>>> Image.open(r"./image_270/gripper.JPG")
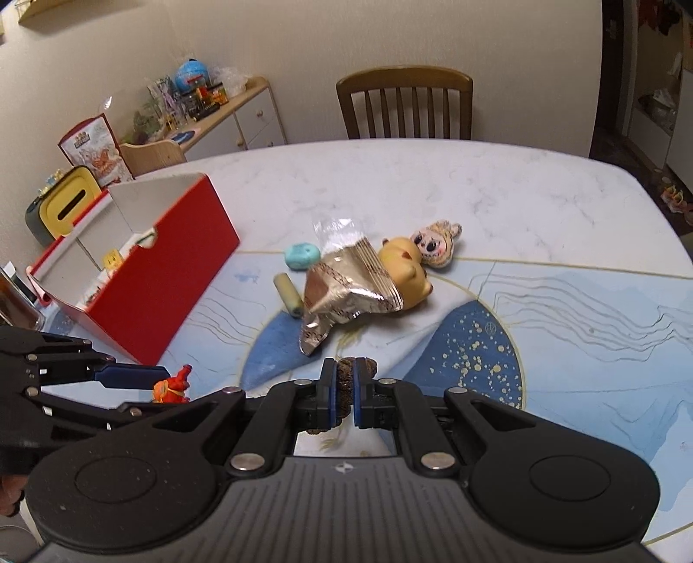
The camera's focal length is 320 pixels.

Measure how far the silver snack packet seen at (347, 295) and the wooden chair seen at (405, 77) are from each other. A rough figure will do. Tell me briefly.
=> Best guess: 94 cm.
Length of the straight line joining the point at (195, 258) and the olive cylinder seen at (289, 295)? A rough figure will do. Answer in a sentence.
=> It's about 13 cm.
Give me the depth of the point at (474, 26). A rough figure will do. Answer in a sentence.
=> The camera is 74 cm from the point at (474, 26).
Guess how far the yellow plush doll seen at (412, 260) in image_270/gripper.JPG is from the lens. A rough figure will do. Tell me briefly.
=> Roughly 28 cm.
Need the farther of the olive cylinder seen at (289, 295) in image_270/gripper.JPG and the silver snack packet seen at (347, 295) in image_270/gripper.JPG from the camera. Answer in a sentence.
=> It's the olive cylinder.
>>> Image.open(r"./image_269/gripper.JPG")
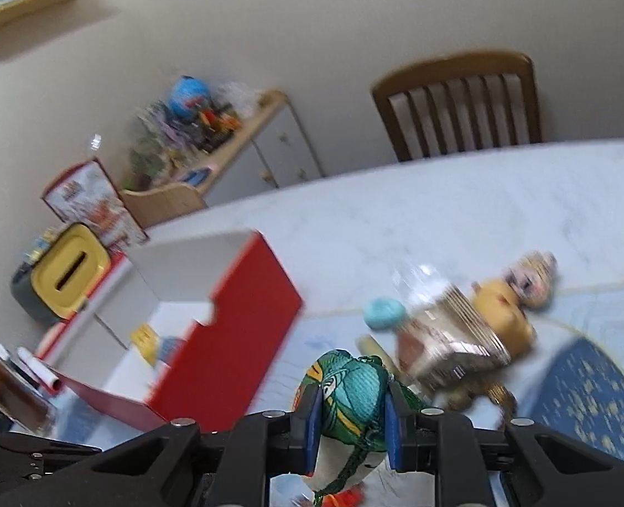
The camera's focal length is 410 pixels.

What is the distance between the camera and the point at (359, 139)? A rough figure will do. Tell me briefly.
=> 132 cm or so.
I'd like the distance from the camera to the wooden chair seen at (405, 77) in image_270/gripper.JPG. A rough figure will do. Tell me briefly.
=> 87 cm, roughly.
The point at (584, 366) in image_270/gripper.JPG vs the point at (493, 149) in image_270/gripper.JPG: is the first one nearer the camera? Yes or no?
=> Yes.
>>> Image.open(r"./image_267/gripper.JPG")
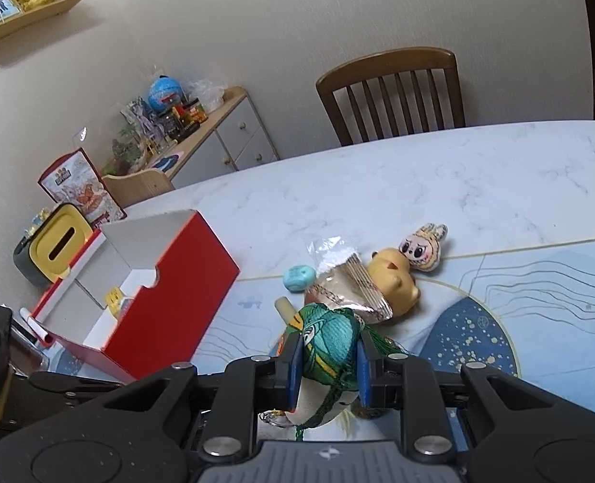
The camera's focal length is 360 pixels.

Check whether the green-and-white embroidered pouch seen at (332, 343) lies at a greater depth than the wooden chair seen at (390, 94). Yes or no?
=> No.
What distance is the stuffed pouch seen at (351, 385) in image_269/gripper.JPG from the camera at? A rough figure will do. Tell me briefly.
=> Close to 13 cm.
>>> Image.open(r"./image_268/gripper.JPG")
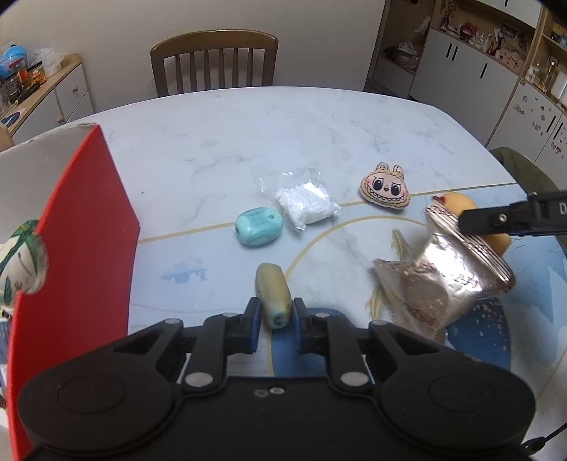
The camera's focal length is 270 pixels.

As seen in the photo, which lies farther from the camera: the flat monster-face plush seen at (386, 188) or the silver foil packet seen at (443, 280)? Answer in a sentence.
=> The flat monster-face plush is farther.
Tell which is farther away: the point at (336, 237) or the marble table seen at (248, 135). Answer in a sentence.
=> My answer is the marble table seen at (248, 135).
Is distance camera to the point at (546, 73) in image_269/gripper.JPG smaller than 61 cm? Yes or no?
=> No.
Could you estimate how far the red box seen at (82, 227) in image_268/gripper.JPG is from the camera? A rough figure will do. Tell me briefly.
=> Roughly 12 cm from the viewpoint.
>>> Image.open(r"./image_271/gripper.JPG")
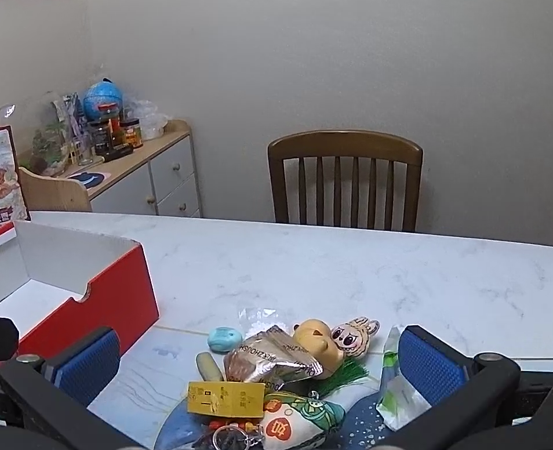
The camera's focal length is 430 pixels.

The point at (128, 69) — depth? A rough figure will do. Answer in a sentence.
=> Its depth is about 136 cm.
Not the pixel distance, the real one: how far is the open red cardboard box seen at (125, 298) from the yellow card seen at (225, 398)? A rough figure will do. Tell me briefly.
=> Around 20 cm, point to point.
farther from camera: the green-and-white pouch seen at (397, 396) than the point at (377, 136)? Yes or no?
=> No.
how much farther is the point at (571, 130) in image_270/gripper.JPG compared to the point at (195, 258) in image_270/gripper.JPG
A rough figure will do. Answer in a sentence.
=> The point at (571, 130) in image_270/gripper.JPG is farther by 57 cm.
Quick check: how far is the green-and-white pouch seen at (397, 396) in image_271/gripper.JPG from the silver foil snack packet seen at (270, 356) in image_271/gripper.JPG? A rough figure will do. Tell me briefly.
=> Somewhere around 13 cm.
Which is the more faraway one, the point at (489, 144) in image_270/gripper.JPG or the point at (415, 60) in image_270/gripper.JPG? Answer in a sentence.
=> The farther one is the point at (415, 60) in image_270/gripper.JPG.
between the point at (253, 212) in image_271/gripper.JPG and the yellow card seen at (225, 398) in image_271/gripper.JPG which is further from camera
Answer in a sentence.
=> The more distant is the point at (253, 212) in image_271/gripper.JPG.
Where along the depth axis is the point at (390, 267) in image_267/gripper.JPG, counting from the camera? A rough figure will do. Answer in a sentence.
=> The point at (390, 267) in image_267/gripper.JPG sits about 32 cm away.
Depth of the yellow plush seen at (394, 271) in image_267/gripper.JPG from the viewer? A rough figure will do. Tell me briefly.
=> Around 31 cm.
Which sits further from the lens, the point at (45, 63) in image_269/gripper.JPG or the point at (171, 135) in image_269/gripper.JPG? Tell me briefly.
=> Farther: the point at (171, 135) in image_269/gripper.JPG
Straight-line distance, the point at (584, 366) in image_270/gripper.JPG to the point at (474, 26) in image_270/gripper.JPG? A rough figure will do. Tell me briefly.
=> Around 109 cm.
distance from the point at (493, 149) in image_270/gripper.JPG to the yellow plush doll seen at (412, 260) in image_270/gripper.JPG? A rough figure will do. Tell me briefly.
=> Around 34 cm.
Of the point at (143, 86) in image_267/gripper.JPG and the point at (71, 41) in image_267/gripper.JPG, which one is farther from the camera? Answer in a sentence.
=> The point at (143, 86) in image_267/gripper.JPG is further away.
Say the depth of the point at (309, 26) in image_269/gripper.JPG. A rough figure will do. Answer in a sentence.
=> I'd estimate 110 cm.
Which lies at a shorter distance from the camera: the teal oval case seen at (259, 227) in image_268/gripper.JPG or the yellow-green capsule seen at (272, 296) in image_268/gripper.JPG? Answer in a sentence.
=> The nearer one is the yellow-green capsule.
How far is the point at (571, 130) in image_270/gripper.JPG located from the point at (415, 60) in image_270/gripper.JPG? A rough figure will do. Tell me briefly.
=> approx 66 cm
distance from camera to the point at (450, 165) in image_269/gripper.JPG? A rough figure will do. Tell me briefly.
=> Roughly 58 cm.
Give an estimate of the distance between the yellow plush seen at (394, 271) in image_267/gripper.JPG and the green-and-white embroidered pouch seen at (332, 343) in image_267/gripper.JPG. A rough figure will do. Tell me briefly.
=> Straight line: 20 cm.
